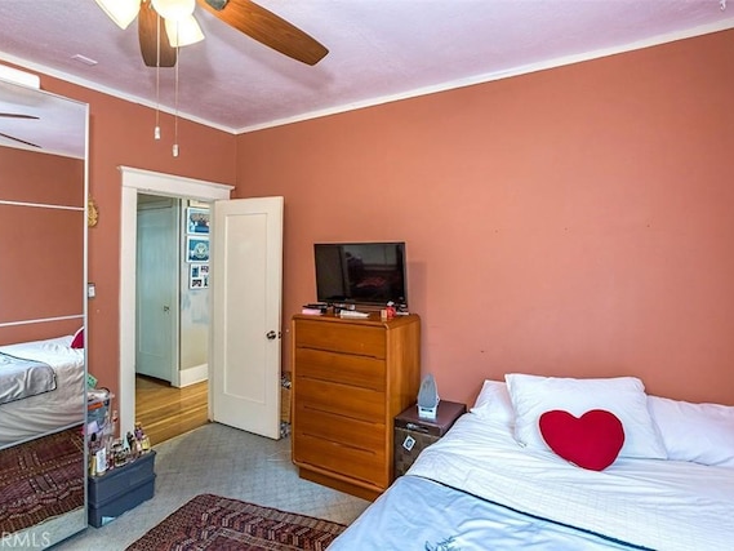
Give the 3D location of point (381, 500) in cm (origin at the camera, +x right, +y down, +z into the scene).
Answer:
(6, 88, 166)

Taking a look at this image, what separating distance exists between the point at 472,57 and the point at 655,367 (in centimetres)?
207

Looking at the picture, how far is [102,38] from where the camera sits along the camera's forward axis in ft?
7.70

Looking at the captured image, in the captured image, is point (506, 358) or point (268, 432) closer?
point (506, 358)

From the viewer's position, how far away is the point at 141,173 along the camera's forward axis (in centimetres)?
324

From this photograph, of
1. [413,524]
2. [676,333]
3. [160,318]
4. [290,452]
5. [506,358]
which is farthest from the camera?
[160,318]

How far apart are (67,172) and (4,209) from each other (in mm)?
366

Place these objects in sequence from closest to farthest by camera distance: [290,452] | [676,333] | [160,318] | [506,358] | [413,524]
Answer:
[413,524] < [676,333] < [506,358] < [290,452] < [160,318]

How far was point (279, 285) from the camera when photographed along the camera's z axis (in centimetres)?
349

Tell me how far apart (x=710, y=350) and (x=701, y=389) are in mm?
213

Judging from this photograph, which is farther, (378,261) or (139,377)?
(139,377)

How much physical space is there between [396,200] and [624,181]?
1.46 meters

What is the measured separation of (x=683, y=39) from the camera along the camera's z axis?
221 cm

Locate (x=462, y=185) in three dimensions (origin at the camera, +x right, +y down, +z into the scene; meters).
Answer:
(0.65, -0.62, 2.86)

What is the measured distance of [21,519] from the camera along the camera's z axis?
7.38 ft

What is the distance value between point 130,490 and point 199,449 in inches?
31.9

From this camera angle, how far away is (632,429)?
201 cm

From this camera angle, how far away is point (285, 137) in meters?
3.69

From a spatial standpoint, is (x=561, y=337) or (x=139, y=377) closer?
(x=561, y=337)

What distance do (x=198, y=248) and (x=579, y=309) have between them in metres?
4.30

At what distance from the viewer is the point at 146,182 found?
10.8ft

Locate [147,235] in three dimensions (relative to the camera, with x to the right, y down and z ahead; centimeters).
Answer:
(-271, -50, 528)

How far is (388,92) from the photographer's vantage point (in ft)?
10.0
